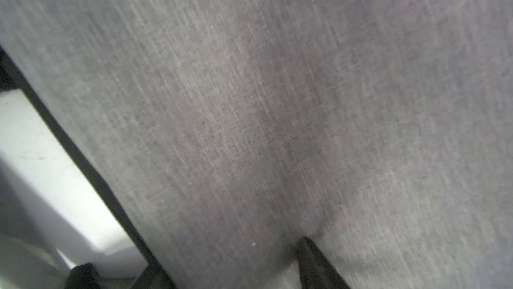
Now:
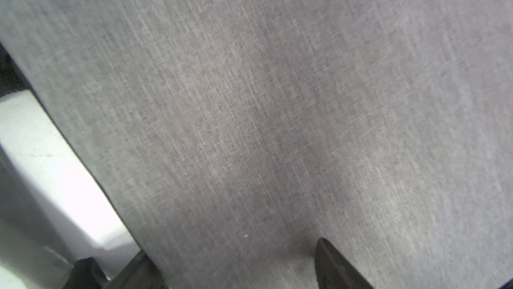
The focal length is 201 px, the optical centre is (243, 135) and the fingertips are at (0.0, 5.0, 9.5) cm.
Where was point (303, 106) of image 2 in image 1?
[319, 111]
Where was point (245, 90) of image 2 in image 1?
[251, 92]
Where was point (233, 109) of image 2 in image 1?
[238, 112]
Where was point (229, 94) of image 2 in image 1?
[234, 96]
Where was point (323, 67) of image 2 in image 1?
[348, 64]
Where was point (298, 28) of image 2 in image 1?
[319, 16]
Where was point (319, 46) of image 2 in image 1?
[346, 38]
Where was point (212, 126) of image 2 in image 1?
[215, 130]
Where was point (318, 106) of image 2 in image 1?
[337, 111]
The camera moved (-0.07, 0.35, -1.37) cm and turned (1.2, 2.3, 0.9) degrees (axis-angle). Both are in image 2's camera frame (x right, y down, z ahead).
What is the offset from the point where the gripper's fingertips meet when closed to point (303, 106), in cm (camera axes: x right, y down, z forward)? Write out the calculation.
Same point in image 1: (319, 111)
Lens distortion: small
With the camera's turn undone = (319, 111) rotated by (-1.2, -2.3, -0.9) degrees = (309, 114)
Parallax in y = 114 − 106 = 8 px, too small to triangulate
Depth by eye ≈ 9.2 cm
Right of the camera = (x − centre x) × depth / focal length = (303 − 243) × 9.2 / 201 = 2.7 cm
Down from the camera = (y − centre y) × depth / focal length = (106 − 135) × 9.2 / 201 = -1.3 cm
Offset = (right, down, depth) − fingertips = (2.7, -1.3, 9.2) − (0.0, 5.0, 9.5) = (2.7, -6.3, -0.3) cm
Is that point where the fingertips would close? no
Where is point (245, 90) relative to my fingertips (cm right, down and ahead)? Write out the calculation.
Same point in image 1: (251, 92)
Lens distortion: small
With the camera's turn undone = (251, 92) rotated by (-1.2, -2.3, -0.9) degrees = (242, 96)
Parallax in y = 96 − 90 = 6 px, too small to triangulate
Depth by eye ≈ 8.5 cm
Right of the camera = (x − centre x) × depth / focal length = (245 − 243) × 8.5 / 201 = 0.1 cm
Down from the camera = (y − centre y) × depth / focal length = (90 − 135) × 8.5 / 201 = -1.9 cm
Offset = (right, down, depth) − fingertips = (0.1, -1.9, 8.5) − (0.0, 5.0, 9.5) = (0.1, -6.9, -1.0) cm
Is that point where the fingertips would close? no
